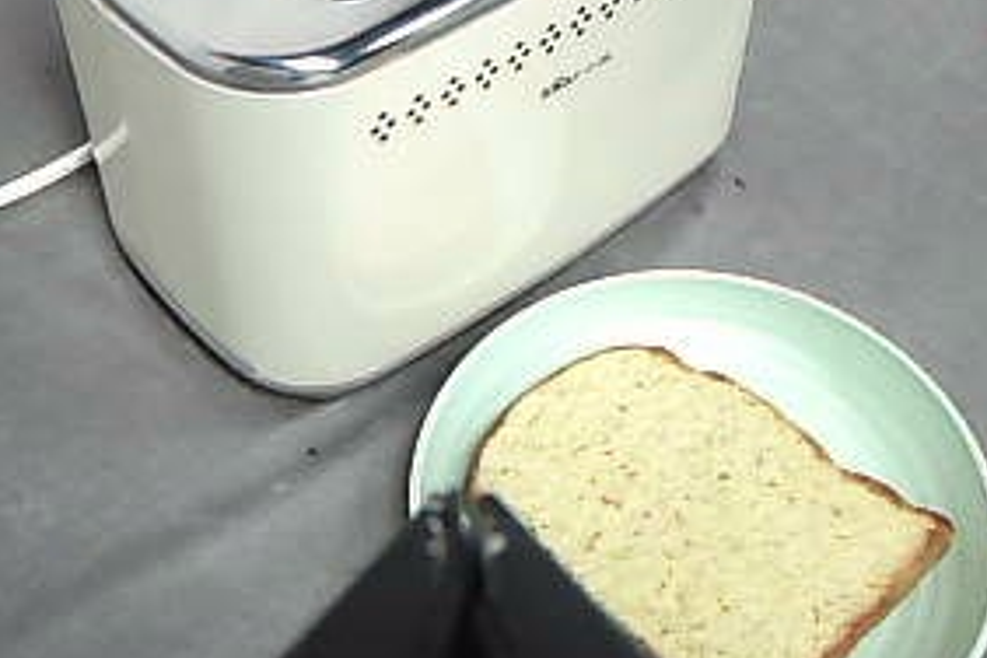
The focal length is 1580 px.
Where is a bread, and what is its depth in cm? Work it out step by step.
Position in the image: (691, 505)
Opposite edges: (560, 374), (858, 639)
Span in pixels = √((858 − 560)² + (639 − 374)²) = 399 px
True span ≈ 13.7 cm
Distance from the camera = focal length × true span ÷ span in pixels = 1580 × 13.7 ÷ 399 = 54.3 cm
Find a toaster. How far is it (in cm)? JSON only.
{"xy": [379, 99], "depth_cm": 47.4}
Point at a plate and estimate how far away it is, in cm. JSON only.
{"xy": [782, 344], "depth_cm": 59.2}
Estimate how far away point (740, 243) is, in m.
0.64
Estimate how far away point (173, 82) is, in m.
0.47
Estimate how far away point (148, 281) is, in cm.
60.9
